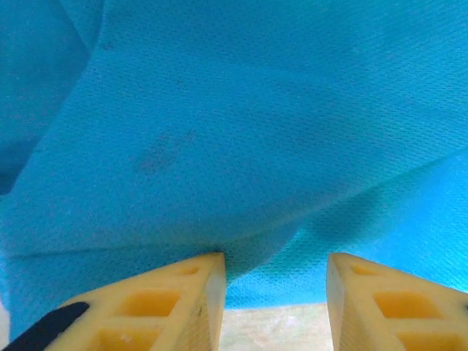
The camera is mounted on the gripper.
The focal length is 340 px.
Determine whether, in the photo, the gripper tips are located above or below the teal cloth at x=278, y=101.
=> Below.
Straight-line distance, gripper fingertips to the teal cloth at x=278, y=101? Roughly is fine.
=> Approximately 4 centimeters.
